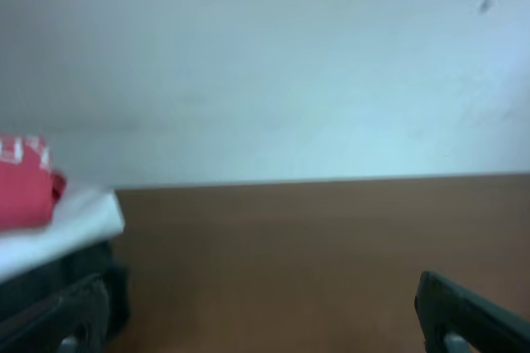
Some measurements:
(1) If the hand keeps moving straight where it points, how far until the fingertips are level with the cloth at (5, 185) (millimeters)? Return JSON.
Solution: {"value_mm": 122}
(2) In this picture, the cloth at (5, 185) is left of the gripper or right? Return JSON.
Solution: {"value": "left"}
